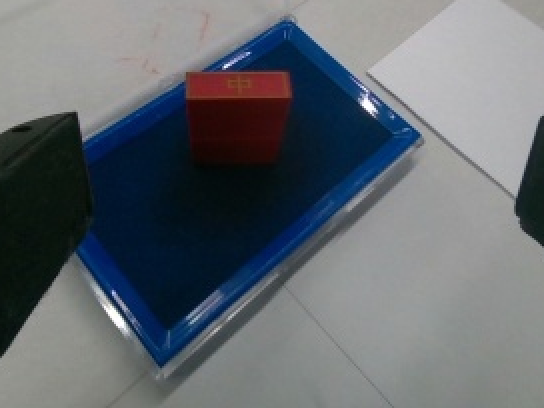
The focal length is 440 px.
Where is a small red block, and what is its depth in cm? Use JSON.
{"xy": [239, 117], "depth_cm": 14.0}
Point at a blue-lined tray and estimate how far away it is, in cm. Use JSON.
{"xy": [251, 279], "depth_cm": 14.8}
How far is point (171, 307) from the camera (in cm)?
14.2
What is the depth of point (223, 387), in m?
0.146
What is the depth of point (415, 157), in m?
0.195
